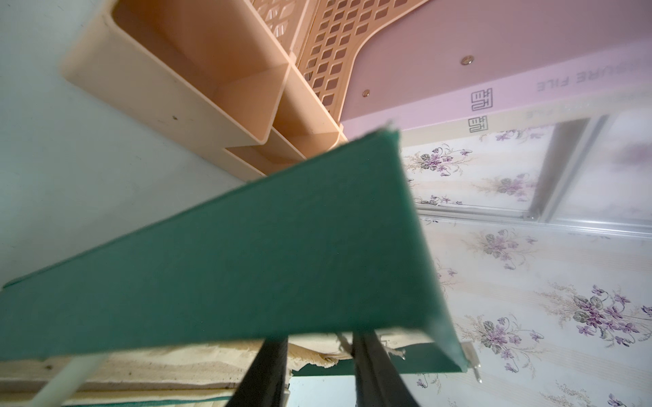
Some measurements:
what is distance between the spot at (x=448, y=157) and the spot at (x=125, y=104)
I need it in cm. roughly 65.4 centimeters
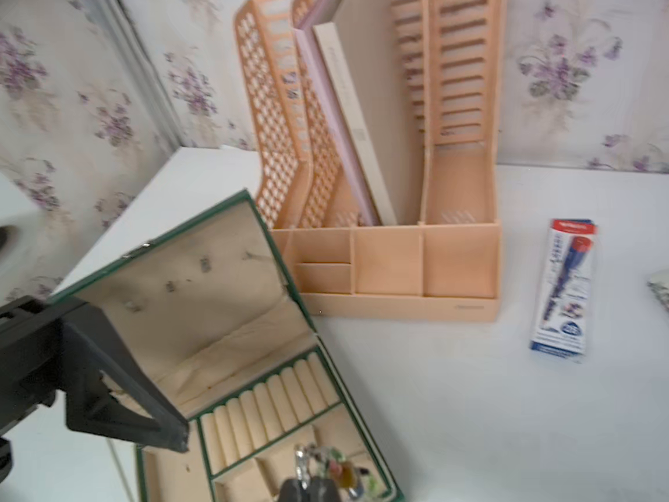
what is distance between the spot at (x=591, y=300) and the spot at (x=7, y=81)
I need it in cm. roughly 89.9 centimeters
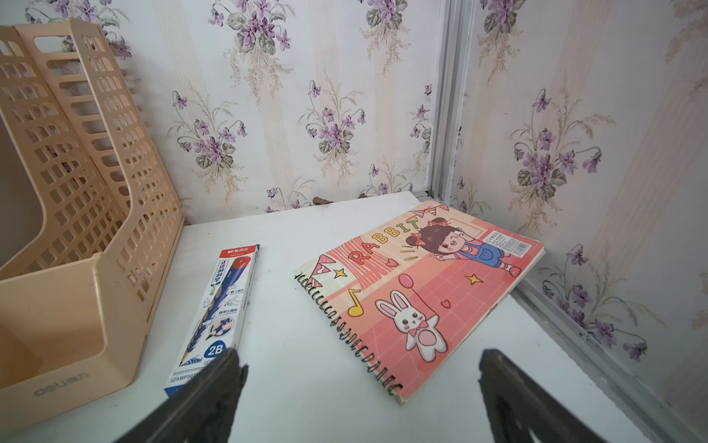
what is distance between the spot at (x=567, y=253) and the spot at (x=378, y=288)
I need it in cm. roughly 24.6 centimeters
